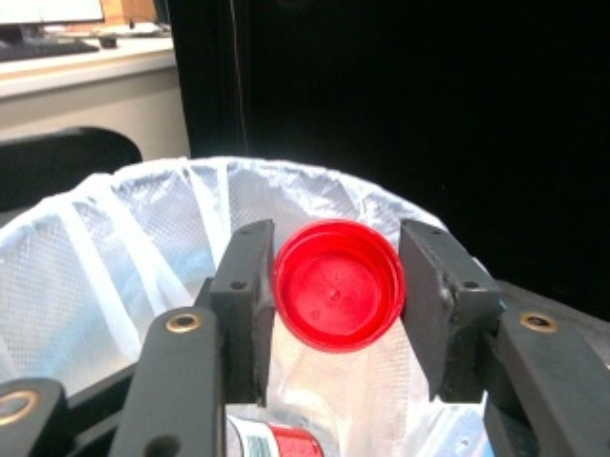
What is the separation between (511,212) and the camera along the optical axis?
117.6cm

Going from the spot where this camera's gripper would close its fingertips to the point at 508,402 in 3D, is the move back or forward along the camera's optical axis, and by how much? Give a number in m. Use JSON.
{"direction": "back", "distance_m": 0.044}

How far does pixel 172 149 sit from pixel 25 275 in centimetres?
168.1

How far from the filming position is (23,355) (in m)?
0.205

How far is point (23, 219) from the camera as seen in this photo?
0.206m

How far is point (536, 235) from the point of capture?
1155 millimetres

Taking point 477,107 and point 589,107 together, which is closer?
point 589,107

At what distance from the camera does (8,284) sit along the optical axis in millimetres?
193

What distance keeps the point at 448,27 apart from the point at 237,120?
30.82 inches

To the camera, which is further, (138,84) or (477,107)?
(138,84)

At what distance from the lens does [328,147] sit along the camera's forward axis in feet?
4.878

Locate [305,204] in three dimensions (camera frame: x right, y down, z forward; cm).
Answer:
(0.0, -1.6, 27.6)

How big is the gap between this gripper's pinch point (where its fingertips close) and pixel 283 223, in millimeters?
175

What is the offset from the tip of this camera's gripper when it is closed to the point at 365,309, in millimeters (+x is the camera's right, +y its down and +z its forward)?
(7, 12, -12)

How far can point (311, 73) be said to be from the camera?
4.617ft

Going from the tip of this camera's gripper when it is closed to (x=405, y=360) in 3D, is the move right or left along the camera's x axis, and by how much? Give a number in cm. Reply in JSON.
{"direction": "right", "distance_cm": 5.5}

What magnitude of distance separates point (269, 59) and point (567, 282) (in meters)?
1.185

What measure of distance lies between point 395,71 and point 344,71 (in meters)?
0.180

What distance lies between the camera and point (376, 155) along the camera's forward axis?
1.386 m

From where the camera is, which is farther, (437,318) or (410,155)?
(410,155)

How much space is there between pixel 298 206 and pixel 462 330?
20.6 centimetres

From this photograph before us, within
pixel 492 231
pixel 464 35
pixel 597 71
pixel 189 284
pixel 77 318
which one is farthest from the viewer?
pixel 492 231

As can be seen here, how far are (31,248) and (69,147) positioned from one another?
645 millimetres

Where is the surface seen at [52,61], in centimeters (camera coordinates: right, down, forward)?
(-82.4, -54.4, 132.4)

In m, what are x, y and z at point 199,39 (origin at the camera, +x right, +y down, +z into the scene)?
(-0.349, -0.625, 1.352)

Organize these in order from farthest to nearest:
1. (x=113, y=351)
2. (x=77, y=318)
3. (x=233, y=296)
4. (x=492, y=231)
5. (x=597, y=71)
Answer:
1. (x=492, y=231)
2. (x=597, y=71)
3. (x=113, y=351)
4. (x=77, y=318)
5. (x=233, y=296)

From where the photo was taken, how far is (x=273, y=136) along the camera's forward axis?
1.608m
